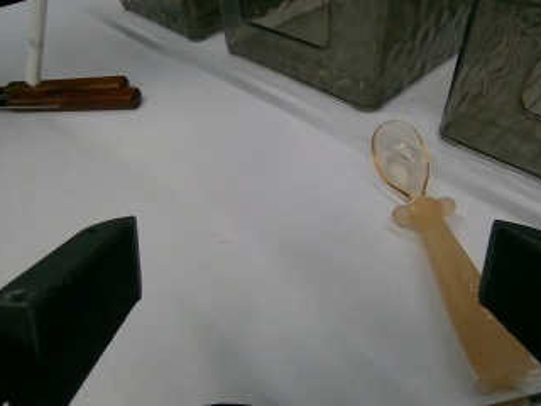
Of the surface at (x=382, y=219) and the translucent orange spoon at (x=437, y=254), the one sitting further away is the surface at (x=382, y=219).
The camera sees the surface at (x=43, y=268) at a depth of 6 centimetres.
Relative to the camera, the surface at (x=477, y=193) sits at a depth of 18 centimetres.
